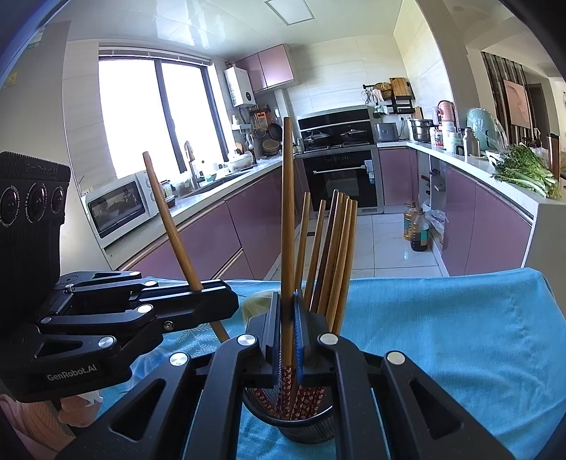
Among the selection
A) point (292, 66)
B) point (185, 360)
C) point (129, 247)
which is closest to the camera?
point (185, 360)

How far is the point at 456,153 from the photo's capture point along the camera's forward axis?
0.86 m

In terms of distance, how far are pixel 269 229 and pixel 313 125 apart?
5.201ft

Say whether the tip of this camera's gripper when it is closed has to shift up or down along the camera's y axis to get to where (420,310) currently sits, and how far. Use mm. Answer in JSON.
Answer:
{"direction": "down", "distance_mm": 54}

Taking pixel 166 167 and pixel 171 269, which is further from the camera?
pixel 166 167

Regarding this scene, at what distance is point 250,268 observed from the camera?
4.459 ft

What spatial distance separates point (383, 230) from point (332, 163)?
0.88 meters

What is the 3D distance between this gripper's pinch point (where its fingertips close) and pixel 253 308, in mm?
228

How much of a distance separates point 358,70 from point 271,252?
96.63 inches

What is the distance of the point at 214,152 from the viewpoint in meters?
2.12

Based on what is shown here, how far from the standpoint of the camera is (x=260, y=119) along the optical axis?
244.0 centimetres

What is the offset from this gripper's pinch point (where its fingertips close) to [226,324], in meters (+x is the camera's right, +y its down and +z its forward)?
(-0.093, 0.093, 0.199)

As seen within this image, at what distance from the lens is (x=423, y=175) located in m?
1.53

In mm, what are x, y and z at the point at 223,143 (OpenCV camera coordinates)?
(-680, -1130, 2184)

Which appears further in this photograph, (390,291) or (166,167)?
(166,167)

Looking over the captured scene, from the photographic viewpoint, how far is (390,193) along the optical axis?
6.891 ft

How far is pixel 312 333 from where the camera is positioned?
0.08 m

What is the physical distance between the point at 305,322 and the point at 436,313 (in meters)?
0.26

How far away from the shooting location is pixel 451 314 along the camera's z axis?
0.725 feet

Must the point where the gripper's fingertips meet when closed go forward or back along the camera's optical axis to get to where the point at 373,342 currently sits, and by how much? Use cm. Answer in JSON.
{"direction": "forward", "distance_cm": 10.8}

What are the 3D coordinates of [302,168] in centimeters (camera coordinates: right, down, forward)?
(20.9, -83.8, 229.0)

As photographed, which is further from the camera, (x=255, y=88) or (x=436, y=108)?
(x=255, y=88)

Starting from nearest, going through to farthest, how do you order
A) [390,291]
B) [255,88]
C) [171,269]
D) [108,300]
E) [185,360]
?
[185,360] → [108,300] → [390,291] → [171,269] → [255,88]

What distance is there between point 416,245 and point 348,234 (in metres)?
1.71

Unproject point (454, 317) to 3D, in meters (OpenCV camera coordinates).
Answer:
(0.233, 0.099, 0.216)

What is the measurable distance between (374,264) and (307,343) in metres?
1.60

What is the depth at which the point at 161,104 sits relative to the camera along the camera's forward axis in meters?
1.34
